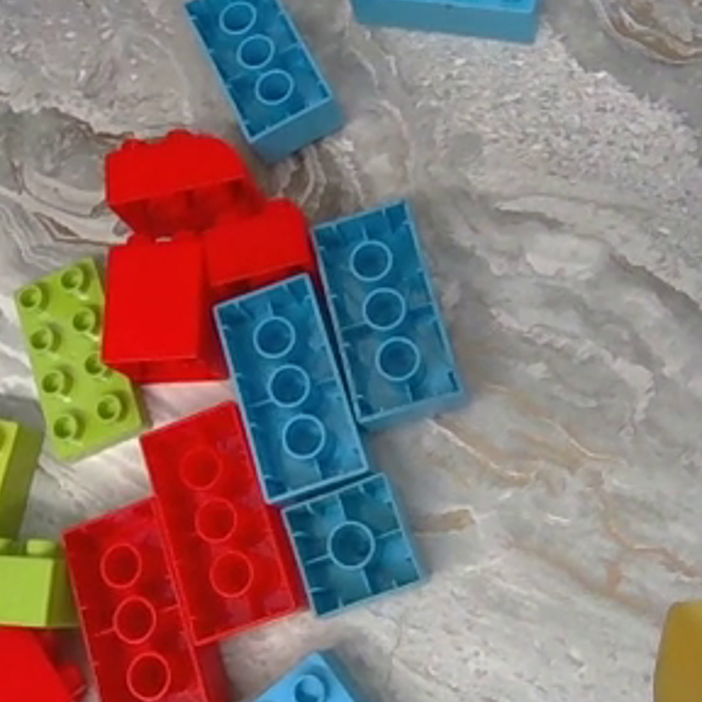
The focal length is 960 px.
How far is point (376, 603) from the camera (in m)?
0.280
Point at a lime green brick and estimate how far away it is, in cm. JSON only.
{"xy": [91, 405], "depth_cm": 31.1}
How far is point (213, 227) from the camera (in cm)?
32.7
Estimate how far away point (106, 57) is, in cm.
36.5
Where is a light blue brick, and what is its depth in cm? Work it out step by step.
Location: (271, 76)
Edge pixels: (223, 87), (304, 42)
Apparent span = √((304 − 223)² + (87 − 42)²) = 93 px
True span ≈ 3.2 cm
Depth = focal length × true span / apparent span = 960 × 3.2 / 93 = 33.0 cm
